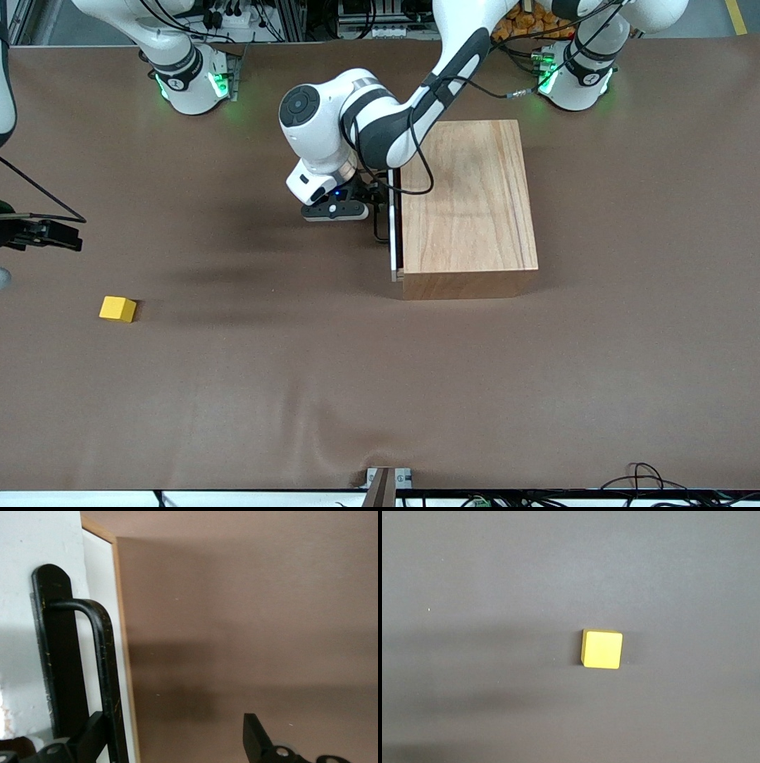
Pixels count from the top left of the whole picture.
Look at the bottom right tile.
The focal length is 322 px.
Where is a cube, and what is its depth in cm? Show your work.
Location: (602, 648)
Opposite edges: (581, 648), (622, 650)
Span in pixels = sqrt((622 - 581)^2 + (650 - 648)^2) = 41 px
Physical span ≈ 5.6 cm
Depth = focal length * physical span / span in pixels = 322 * 5.6 / 41 = 44.0 cm
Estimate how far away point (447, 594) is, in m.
0.467
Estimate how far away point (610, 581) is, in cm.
46.2
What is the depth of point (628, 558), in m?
0.455
